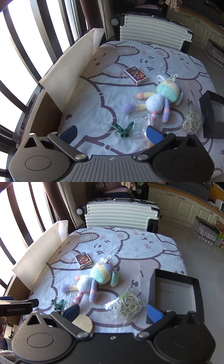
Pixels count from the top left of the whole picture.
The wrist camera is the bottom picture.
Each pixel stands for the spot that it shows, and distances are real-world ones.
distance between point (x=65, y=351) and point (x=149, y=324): 295 mm
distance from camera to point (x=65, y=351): 37 mm
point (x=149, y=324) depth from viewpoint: 277 mm
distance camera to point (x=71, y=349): 40 mm
